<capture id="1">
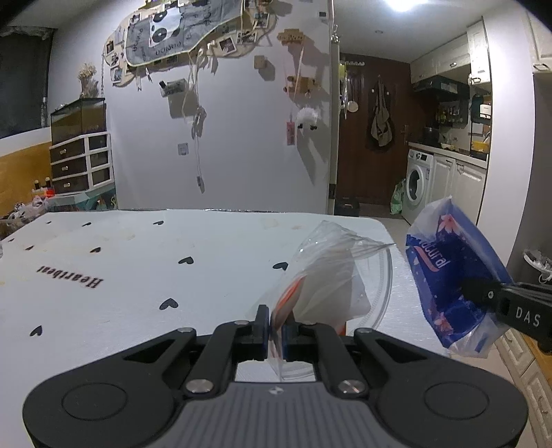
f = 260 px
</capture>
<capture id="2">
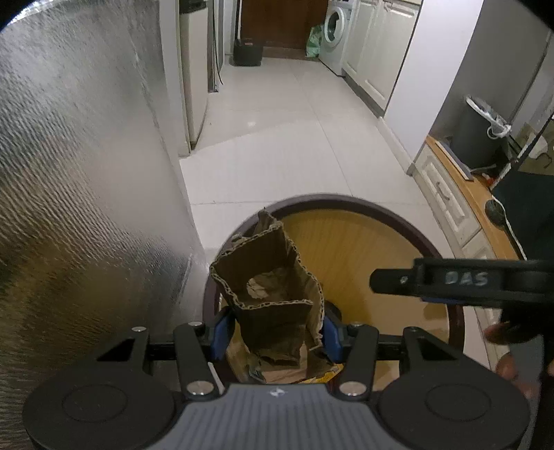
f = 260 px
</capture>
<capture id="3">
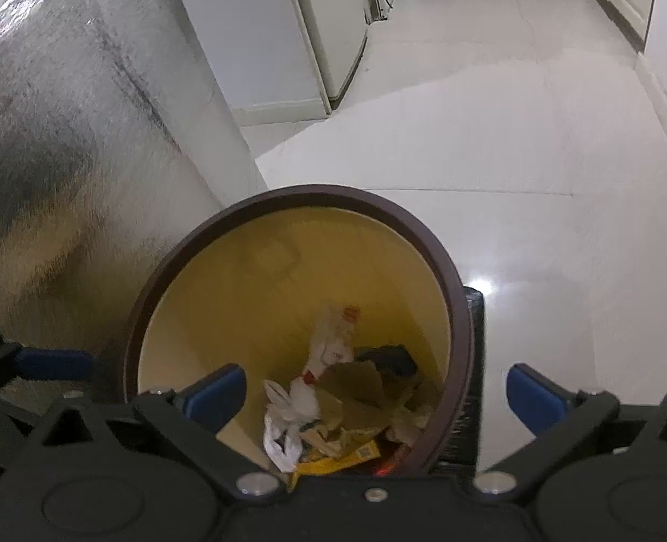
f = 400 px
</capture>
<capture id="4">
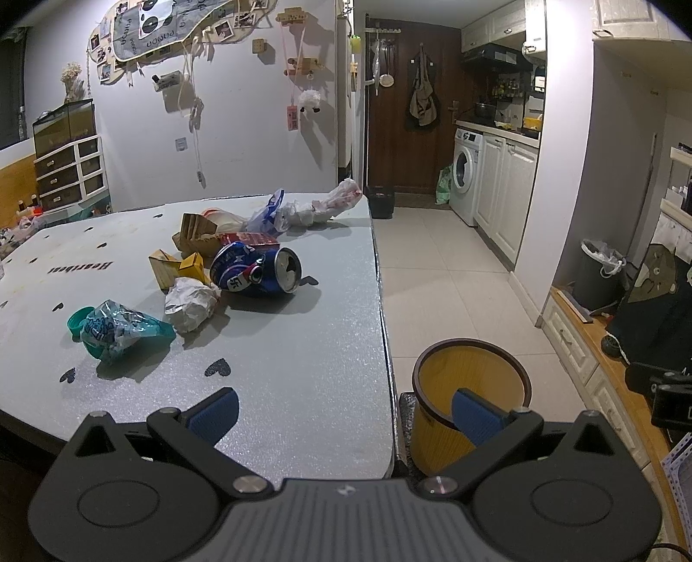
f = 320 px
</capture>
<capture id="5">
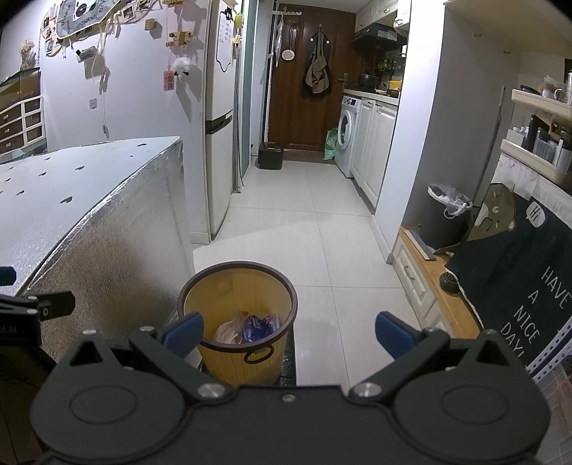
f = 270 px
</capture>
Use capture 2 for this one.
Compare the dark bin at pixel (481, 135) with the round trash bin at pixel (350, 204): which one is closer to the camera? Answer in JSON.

{"result": "round trash bin"}

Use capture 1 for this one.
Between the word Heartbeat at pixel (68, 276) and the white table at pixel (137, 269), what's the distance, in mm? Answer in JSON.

{"result_mm": 154}

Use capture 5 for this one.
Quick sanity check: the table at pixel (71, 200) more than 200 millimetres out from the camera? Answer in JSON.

{"result": true}

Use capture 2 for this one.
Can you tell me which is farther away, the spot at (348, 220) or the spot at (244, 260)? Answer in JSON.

{"result": "spot at (348, 220)"}

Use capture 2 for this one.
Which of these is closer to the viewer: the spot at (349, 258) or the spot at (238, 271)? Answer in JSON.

{"result": "spot at (238, 271)"}

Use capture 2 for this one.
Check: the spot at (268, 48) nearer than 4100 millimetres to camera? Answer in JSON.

{"result": true}

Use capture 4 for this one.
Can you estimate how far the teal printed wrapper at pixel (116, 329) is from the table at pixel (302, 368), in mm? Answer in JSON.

{"result_mm": 201}

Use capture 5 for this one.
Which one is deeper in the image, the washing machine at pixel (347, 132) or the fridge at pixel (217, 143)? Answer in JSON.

{"result": "washing machine"}

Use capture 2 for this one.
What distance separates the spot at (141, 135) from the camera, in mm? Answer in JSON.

{"result_mm": 218}

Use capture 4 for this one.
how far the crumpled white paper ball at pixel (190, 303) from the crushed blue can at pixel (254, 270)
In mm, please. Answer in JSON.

{"result_mm": 83}

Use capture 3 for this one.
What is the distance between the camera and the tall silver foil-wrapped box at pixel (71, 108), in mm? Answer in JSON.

{"result_mm": 283}

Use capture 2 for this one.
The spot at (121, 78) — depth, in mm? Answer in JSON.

{"result_mm": 155}

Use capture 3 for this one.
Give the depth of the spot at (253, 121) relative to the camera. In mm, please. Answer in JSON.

{"result_mm": 1265}

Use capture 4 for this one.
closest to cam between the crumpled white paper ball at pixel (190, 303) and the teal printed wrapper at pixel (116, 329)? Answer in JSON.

{"result": "teal printed wrapper"}

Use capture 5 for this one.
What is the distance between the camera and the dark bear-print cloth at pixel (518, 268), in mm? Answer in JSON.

{"result_mm": 638}

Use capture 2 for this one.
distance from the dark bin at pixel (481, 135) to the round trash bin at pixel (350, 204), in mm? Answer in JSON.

{"result_mm": 975}

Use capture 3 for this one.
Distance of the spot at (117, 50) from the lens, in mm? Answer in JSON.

{"result_mm": 316}

